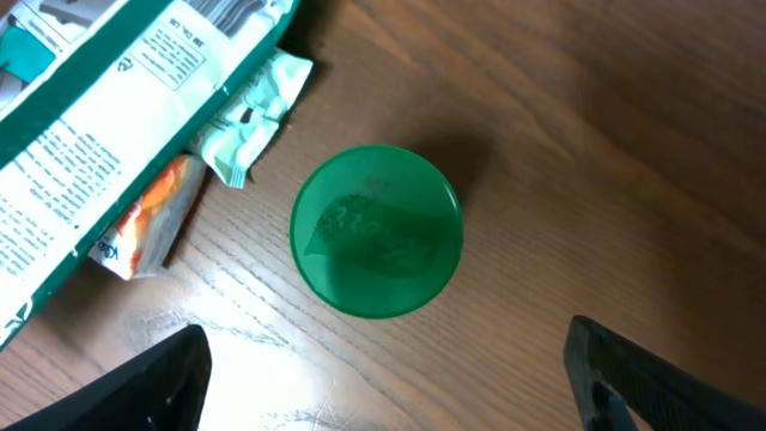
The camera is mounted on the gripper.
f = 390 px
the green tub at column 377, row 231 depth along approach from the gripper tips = 0.048 m
